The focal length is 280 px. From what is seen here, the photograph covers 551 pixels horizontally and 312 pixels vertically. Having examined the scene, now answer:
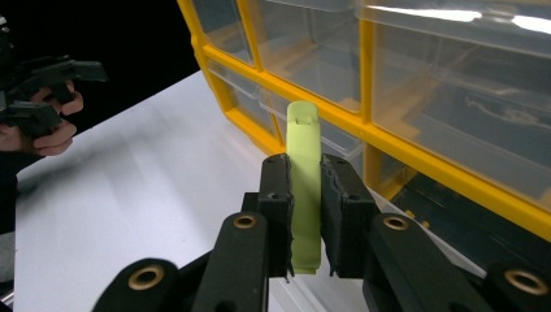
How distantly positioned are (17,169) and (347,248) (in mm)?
472

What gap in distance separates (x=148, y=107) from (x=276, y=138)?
1.046ft

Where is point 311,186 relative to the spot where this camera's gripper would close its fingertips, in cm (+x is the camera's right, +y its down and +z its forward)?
(0.2, 0.3, -2.4)

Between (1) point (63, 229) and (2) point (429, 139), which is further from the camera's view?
(1) point (63, 229)

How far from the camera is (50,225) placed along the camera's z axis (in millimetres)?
364

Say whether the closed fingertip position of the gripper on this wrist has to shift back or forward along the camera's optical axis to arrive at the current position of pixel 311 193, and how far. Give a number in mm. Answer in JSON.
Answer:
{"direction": "back", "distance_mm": 24}

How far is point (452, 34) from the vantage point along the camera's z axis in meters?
0.100

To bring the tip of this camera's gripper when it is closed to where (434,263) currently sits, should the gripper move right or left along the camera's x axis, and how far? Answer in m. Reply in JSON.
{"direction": "right", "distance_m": 0.021}

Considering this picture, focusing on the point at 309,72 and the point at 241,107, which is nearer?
the point at 309,72

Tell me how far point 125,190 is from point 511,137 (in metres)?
0.399

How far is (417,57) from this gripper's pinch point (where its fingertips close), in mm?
77

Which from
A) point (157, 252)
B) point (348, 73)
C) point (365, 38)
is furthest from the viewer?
point (157, 252)

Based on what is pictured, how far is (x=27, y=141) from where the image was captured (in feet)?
1.186

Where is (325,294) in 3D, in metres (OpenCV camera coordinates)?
(0.041, 0.112, 0.226)

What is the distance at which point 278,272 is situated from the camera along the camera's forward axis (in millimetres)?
72

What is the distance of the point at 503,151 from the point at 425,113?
0.036 m

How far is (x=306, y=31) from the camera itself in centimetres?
18.1

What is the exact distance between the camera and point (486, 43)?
0.094 metres

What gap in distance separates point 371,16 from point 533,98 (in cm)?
6.9

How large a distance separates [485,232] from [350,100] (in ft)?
0.501

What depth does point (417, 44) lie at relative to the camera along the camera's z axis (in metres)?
0.124

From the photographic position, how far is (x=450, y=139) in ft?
0.449

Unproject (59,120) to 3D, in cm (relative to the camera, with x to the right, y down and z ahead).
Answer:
(-22.4, -3.7, 29.0)

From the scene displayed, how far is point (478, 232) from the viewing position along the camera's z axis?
0.718 ft

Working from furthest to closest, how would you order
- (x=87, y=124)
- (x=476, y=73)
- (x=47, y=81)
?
(x=87, y=124) > (x=47, y=81) > (x=476, y=73)

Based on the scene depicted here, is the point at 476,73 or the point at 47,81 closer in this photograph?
the point at 476,73

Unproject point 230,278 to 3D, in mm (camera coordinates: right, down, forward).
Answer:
(-8, 21, 48)
